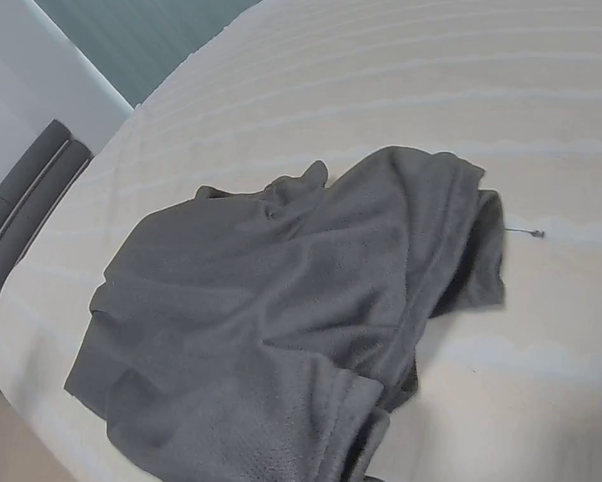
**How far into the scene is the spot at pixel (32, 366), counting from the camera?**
Around 0.320m

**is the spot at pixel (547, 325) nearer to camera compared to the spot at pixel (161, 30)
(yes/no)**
Yes

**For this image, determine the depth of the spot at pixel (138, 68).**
Around 1.960m

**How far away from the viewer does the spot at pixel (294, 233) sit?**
Around 0.200m

